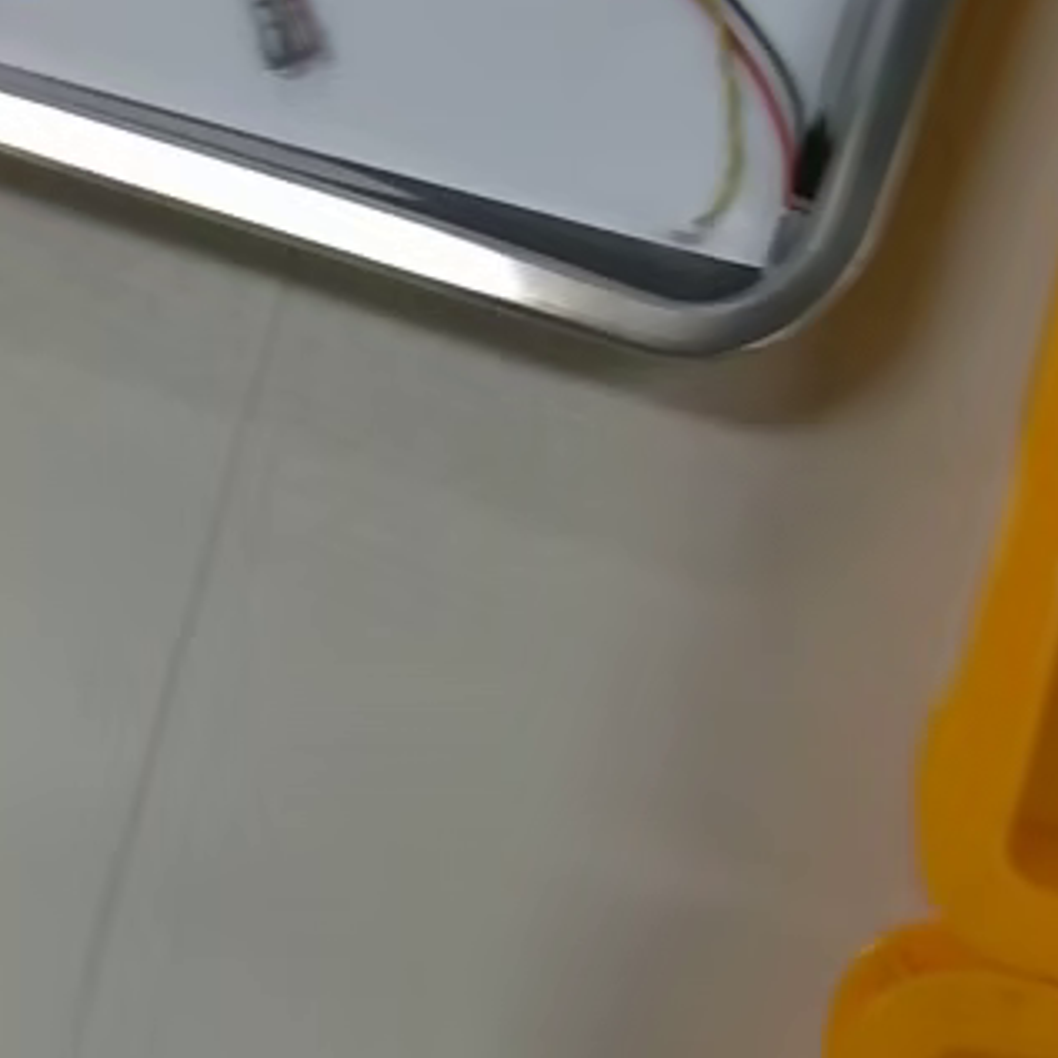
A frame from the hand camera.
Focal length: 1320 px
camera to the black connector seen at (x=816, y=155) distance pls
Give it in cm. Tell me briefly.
The black connector seen at (x=816, y=155) has a depth from the camera of 29.7 cm.

